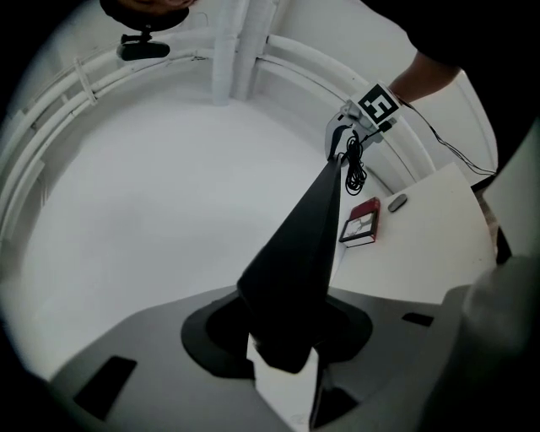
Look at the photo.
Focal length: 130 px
Operator: Compare the red box at column 362, row 223 with the spot at pixel column 280, row 108: which one is closer to the camera?
Robot: red box at column 362, row 223
Operator: Estimate depth: the spot at pixel column 183, row 275. Report lengths in metres. Number only.
Robot: 0.383
Operator: what is distance of the spot at pixel column 353, row 221 to the camera
Report lengths in metres. Number only.
Robot: 0.628
Operator: Looking at this photo, what's the depth of the spot at pixel column 227, row 149? Report lengths in metres. Number only.
Robot: 0.604
Operator: Quick one: depth of the spot at pixel column 270, row 121? Report lengths in metres. Number only.
Robot: 0.789
